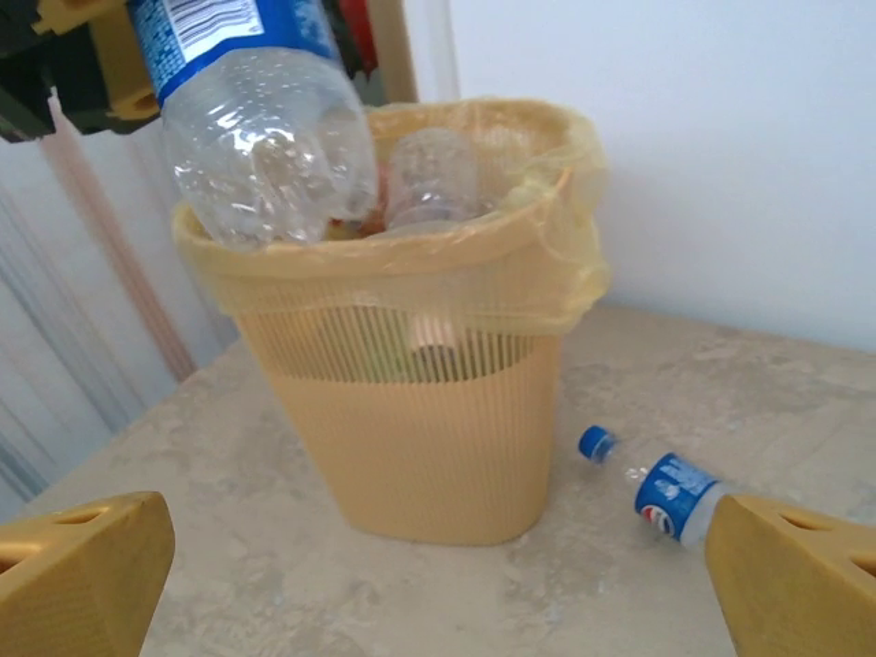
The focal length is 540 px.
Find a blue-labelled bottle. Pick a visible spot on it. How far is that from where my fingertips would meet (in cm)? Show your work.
Where the fingertips would meet: pixel (438, 519), depth ≈ 9.4 cm
Blue-labelled bottle: pixel (268, 143), depth ≈ 15.1 cm
Forward = object depth − fingertip depth = 15.1 − 9.4 = 5.7 cm
Right of the fingertips ≈ -4.7 cm
Down from the fingertips ≈ -8.5 cm
Total distance = √(forward² + right² + down²) = √(5.7² + (-4.7)² + (-8.5)²) = 11.3 cm
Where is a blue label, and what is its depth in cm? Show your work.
Location: (676, 485)
Edge pixels: (652, 523), (692, 464)
Size in the image = √((692 − 652)² + (523 − 464)²) = 71 px
Real size ≈ 5.5 cm
Depth = focal length × real size / size in the image = 540 × 5.5 / 71 = 41.8 cm
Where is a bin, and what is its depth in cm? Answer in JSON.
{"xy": [405, 352], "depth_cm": 32.1}
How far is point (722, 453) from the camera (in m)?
0.49
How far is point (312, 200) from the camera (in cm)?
16.7
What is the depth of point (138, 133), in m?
0.66
